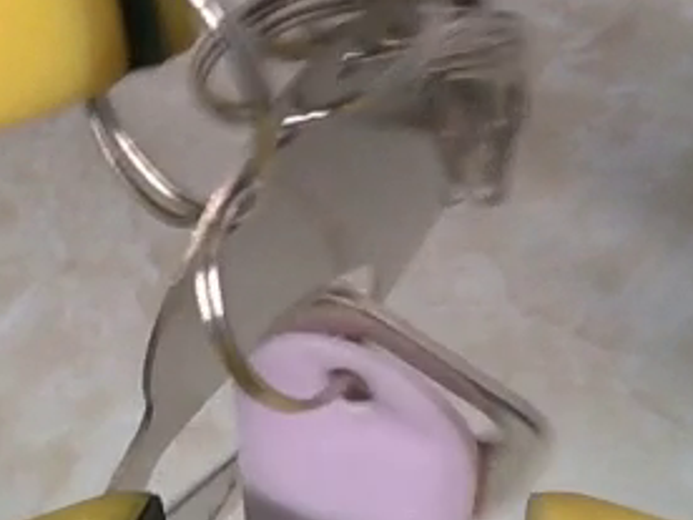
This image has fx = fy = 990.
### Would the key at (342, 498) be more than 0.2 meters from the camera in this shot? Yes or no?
no

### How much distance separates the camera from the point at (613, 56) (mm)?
around 493 millimeters

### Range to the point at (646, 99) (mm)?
around 467 millimeters

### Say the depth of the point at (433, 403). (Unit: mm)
around 128 millimeters

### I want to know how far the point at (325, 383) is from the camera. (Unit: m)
around 0.135 meters

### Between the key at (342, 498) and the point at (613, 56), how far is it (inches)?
around 16.0 inches

